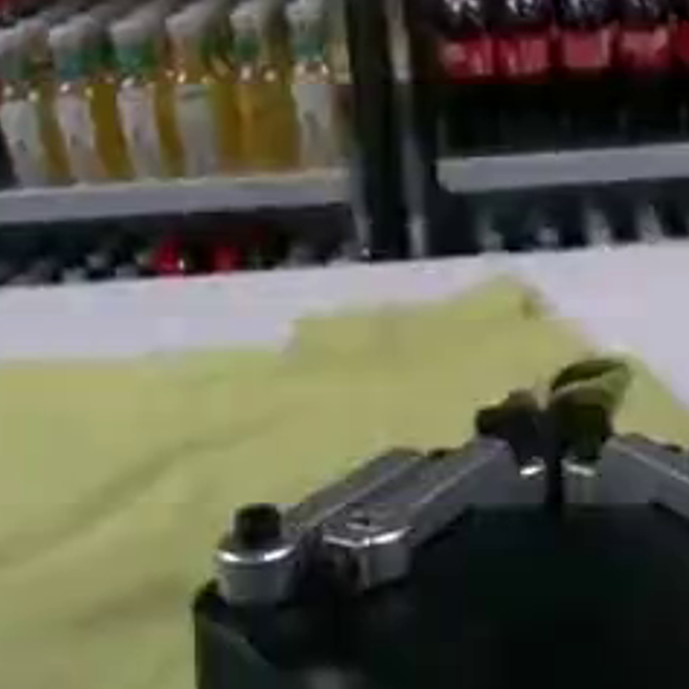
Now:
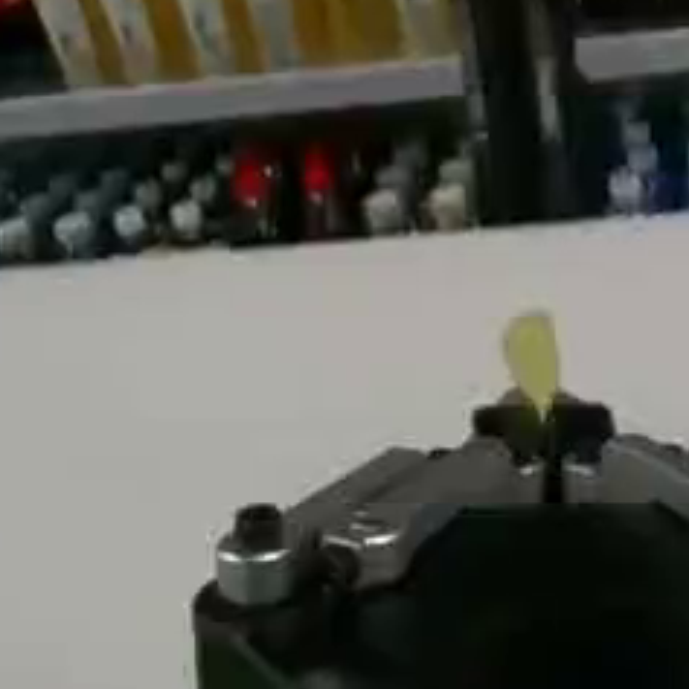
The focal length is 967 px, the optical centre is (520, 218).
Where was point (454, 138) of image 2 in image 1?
[339, 239]
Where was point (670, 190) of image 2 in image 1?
hidden
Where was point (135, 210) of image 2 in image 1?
hidden
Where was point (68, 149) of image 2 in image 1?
[9, 238]
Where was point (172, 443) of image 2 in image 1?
[159, 369]
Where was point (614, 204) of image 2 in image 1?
hidden
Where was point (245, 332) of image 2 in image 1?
[199, 319]
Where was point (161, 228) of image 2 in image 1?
hidden
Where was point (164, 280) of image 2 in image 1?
[139, 294]
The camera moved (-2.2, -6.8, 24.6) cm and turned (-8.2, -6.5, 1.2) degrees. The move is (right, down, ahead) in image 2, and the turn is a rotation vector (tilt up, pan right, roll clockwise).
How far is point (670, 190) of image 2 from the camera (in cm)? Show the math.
Same point in image 1: hidden, so can't triangulate
Depth by eye ≈ 100.7 cm
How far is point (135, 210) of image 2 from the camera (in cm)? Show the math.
Same point in image 1: hidden, so can't triangulate
Depth by eye ≈ 105.8 cm
